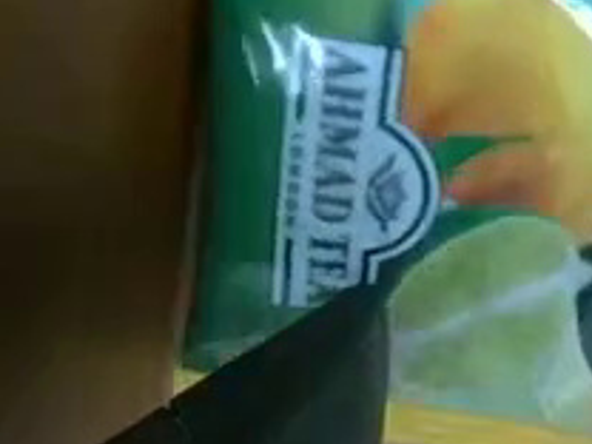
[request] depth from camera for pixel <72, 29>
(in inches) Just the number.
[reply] 3.4
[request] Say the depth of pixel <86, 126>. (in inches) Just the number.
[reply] 3.7
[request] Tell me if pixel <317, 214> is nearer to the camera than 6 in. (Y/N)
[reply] Y
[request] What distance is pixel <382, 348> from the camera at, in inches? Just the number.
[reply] 4.1
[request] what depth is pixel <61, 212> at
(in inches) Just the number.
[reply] 3.6
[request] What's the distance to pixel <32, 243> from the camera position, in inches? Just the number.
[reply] 3.6
